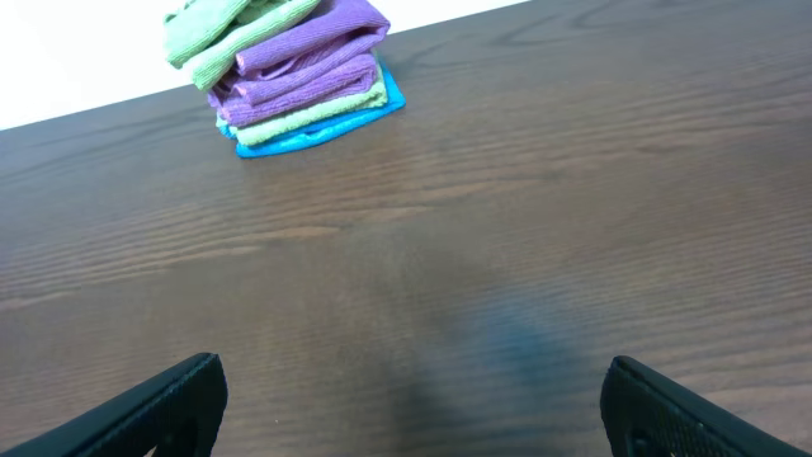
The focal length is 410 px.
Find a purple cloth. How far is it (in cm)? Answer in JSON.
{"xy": [348, 80], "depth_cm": 37.2}
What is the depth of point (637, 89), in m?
0.370
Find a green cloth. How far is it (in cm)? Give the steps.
Location: (255, 133)
Edge pixels: (242, 143), (384, 83)
Size in pixels = √((384 - 242)² + (143 - 83)²) = 154 px
Physical size ≈ 14.3 cm
Depth = focal length × physical size / size in pixels = 410 × 14.3 / 154 = 38.1 cm
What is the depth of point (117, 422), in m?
0.063
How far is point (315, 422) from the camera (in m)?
0.221
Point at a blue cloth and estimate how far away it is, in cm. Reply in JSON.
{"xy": [327, 128], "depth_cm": 40.0}
